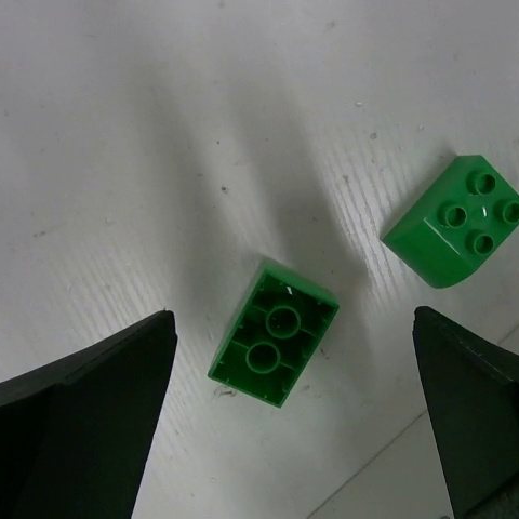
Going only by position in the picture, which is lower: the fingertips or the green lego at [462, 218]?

The fingertips are lower in the picture.

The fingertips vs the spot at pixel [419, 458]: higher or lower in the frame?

The fingertips are higher in the frame.

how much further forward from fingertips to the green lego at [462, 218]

The green lego at [462, 218] is 3.3 cm ahead.

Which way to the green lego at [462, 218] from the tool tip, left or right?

Right!

